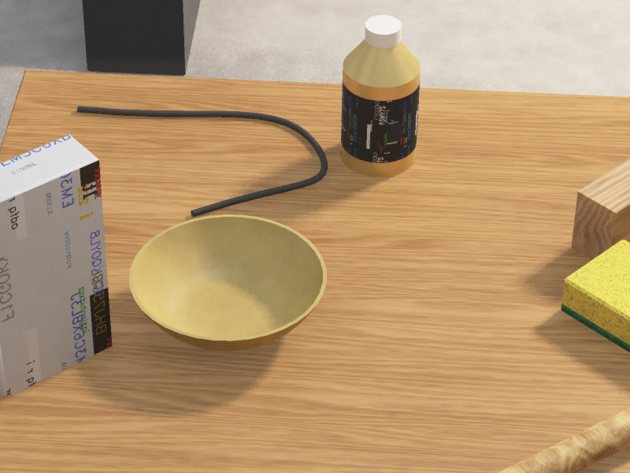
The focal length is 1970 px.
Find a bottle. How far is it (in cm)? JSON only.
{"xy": [379, 102], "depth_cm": 163.5}
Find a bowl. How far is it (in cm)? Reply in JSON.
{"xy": [227, 281], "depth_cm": 156.6}
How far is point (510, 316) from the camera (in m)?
1.543
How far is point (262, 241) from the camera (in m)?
1.570
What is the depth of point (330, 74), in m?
3.092
